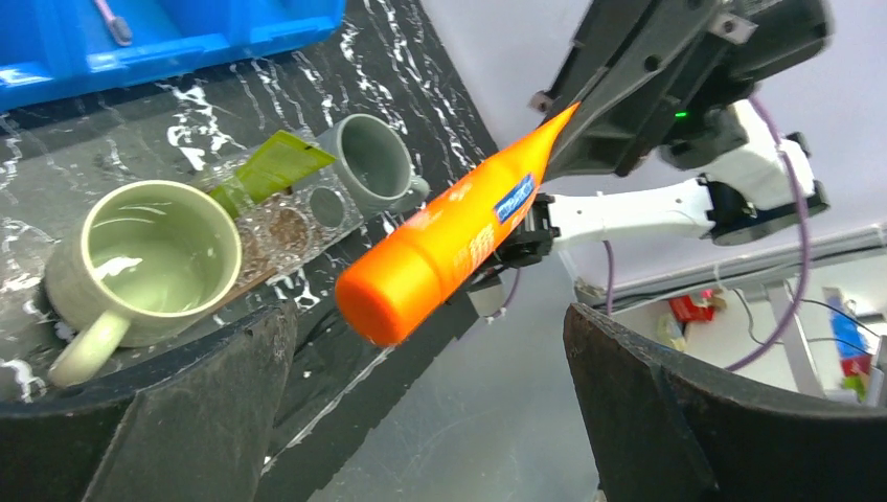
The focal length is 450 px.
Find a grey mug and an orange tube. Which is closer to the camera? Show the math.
Grey mug: pixel (386, 180), depth ≈ 48.8 cm
Orange tube: pixel (414, 269), depth ≈ 13.9 cm
Comparison: 13.9 < 48.8
Closer: orange tube
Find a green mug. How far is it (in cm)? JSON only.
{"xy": [142, 271], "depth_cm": 33.6}
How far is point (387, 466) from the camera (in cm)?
48.3
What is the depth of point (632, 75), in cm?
22.2
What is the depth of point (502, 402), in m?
0.650
